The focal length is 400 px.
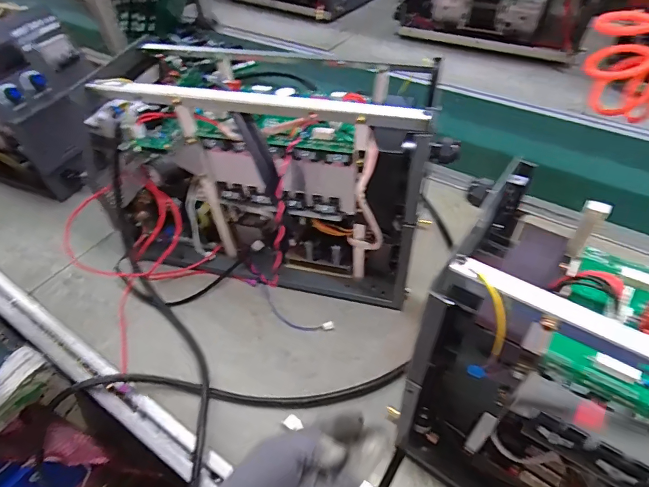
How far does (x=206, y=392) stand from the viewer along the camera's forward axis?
1.677 feet

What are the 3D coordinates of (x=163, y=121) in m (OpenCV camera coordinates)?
(-0.213, -0.161, 0.533)

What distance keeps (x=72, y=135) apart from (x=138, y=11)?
727 mm

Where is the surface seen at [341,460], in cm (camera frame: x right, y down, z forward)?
(1.4, 18.3, 34.0)

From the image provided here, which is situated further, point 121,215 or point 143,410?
point 121,215

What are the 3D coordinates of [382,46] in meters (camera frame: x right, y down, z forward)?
(0.166, -0.566, 1.160)

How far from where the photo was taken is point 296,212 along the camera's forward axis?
55.7cm

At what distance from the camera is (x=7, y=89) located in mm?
652

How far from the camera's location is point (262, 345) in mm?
584

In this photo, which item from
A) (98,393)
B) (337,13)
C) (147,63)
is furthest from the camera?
(337,13)

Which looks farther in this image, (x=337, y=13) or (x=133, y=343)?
(x=337, y=13)

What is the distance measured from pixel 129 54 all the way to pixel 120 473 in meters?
0.73

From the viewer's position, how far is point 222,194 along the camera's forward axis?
0.57 m

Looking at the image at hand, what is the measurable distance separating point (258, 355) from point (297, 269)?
148mm

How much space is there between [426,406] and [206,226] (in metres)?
0.45

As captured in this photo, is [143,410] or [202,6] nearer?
[143,410]

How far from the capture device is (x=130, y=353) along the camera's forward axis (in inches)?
22.94

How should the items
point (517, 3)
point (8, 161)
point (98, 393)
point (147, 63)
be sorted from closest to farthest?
point (98, 393)
point (147, 63)
point (8, 161)
point (517, 3)

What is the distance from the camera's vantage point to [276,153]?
1.622ft

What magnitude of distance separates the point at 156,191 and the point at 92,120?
0.11 meters

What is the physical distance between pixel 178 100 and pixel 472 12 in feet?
3.23

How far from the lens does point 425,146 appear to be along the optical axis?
41.2 cm

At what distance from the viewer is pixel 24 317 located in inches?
24.59
